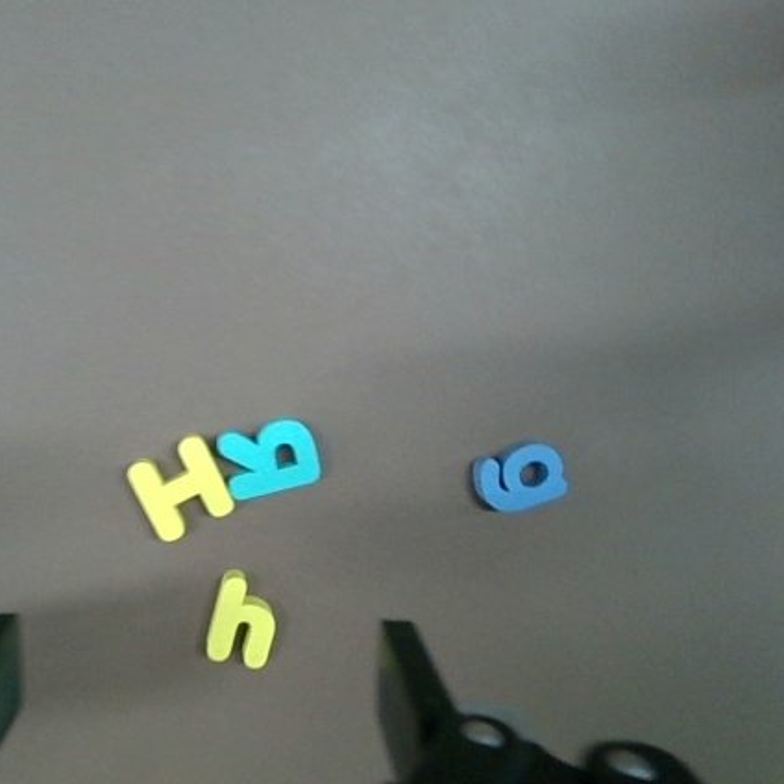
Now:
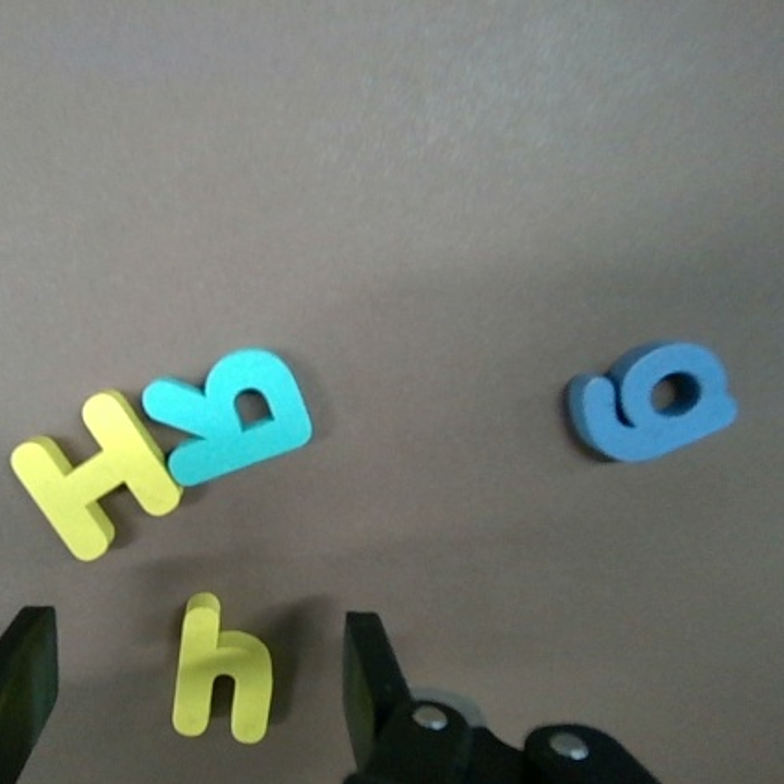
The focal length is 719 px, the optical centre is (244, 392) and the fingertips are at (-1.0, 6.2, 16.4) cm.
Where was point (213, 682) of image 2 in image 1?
[236, 626]
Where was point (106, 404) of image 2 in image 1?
[194, 443]
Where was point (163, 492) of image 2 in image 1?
[223, 502]
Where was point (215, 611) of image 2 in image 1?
[244, 581]
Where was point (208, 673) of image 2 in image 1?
[234, 621]
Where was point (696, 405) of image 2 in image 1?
[544, 482]
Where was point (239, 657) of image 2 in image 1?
[255, 612]
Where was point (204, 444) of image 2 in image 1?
[253, 475]
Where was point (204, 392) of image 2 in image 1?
[257, 443]
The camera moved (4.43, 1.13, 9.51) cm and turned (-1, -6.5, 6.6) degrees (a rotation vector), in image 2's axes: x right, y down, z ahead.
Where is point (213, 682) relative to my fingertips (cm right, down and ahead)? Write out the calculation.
Match in image 1: (236, 626)
Lens distortion: small
Without the rotation = (236, 626) rotated by (1, 6.5, -6.6) degrees = (344, 609)
Shift in x = 344 - 213 = 131 px
Pixels from centre = 344 - 244 = 100 px
Depth = (focal length * move right - pixels from centre * move ahead) / shift = (719 * 4.43 - 100 * 9.51) / 131 = (3185.17 - 951) / 131 = 2234.17 / 131 = 17.1 cm
Right of the camera = (x - centre x) * depth / focal length = (213 - 244) * 17.1 / 719 = -0.7 cm
Down from the camera = (y - centre y) * depth / focal length = (682 - 392) * 17.1 / 719 = 6.9 cm
Offset = (right, down, depth) - fingertips = (-0.7, 6.9, 17.1) - (-1.0, 6.2, 16.4) = (0.3, 0.7, 0.7) cm
If I closed now, would that point be between the fingertips? maybe
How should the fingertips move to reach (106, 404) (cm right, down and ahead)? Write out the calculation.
Match in image 1: (194, 443)
Lens distortion: small
Without the rotation = (194, 443) rotated by (1, 6.5, -6.6) degrees = (281, 431)
Shift in x = 281 - 106 = 175 px
Pixels from centre = 281 - 244 = 37 px
Depth = (focal length * move right - pixels from centre * move ahead) / shift = (719 * 4.43 - 37 * 9.51) / 175 = (3185.17 - 351.87) / 175 = 2833.3 / 175 = 16.2 cm
Right of the camera = (x - centre x) * depth / focal length = (106 - 244) * 16.2 / 719 = -3.1 cm
Down from the camera = (y - centre y) * depth / focal length = (404 - 392) * 16.2 / 719 = 0.3 cm
Offset = (right, down, depth) - fingertips = (-3.1, 0.3, 16.2) - (-1.0, 6.2, 16.4) = (-2.1, -5.9, -0.2) cm
If I closed now, would that point be between the fingertips? no
